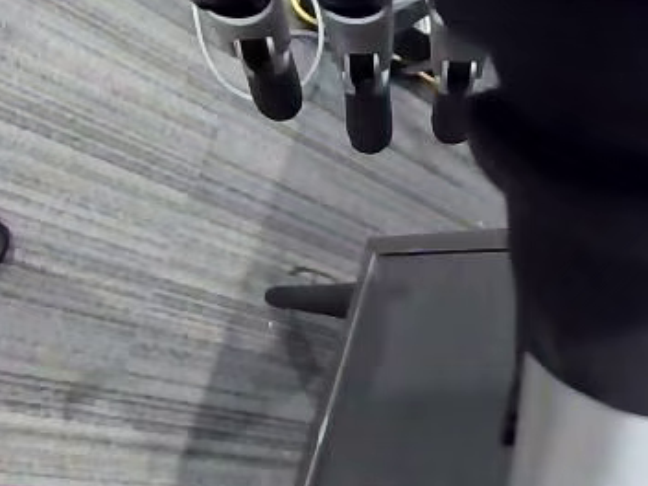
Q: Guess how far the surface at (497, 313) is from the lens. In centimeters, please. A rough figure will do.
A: Roughly 35 centimeters from the viewpoint.
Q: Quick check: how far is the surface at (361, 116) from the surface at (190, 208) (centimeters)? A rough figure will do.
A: Estimated: 50 centimeters.
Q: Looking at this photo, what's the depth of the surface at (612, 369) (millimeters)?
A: Maybe 64 millimeters.
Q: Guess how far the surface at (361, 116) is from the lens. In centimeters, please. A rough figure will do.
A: Somewhere near 19 centimeters.
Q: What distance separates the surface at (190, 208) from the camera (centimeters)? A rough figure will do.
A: It's 66 centimeters away.
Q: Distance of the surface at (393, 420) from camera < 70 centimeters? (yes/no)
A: yes
